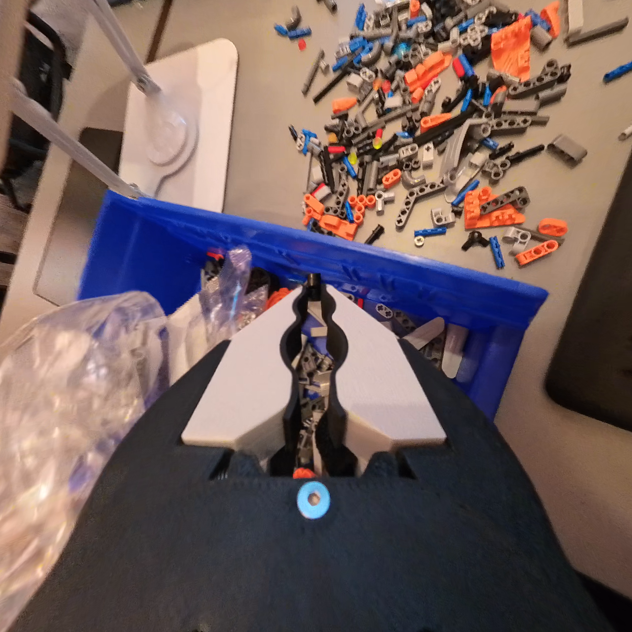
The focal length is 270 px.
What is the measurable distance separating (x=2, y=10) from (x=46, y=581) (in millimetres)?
282

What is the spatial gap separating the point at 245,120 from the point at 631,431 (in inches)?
16.20

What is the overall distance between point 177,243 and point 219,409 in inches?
9.07

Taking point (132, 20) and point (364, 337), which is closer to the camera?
point (364, 337)

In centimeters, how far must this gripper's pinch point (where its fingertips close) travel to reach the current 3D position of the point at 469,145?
17.5

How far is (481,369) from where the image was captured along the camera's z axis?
6.09 inches

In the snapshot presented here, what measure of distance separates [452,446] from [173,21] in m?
0.54

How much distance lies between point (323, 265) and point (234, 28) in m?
0.34

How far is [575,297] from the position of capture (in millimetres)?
181

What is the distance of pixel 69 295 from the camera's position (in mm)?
367

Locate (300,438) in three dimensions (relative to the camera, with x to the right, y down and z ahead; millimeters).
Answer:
(-14, 104, 224)

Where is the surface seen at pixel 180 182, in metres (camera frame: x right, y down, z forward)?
(-0.157, -0.154, 0.308)

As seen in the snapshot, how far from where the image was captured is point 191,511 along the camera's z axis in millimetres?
48

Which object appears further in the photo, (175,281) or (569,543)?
(175,281)

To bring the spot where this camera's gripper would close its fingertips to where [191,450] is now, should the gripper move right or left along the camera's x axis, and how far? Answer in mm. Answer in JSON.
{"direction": "left", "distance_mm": 29}

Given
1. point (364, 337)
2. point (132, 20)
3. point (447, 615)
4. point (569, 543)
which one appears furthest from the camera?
point (132, 20)

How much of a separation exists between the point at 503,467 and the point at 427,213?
0.20m

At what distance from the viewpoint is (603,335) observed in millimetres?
162

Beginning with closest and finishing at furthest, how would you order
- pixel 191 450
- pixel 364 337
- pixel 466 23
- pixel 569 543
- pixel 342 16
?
pixel 191 450
pixel 364 337
pixel 569 543
pixel 466 23
pixel 342 16

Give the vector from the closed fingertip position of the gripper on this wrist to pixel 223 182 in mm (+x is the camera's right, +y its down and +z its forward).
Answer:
(-100, -129, 136)

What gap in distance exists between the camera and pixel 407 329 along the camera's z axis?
208 mm

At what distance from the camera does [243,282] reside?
0.553ft

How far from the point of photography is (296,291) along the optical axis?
12.4cm

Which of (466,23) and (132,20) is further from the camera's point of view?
(132,20)

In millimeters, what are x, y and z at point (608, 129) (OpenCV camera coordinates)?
(201, -129, 183)

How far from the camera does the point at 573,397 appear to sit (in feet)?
0.55

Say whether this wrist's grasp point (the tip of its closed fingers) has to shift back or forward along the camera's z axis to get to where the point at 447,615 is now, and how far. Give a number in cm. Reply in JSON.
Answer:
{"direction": "back", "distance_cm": 11.4}
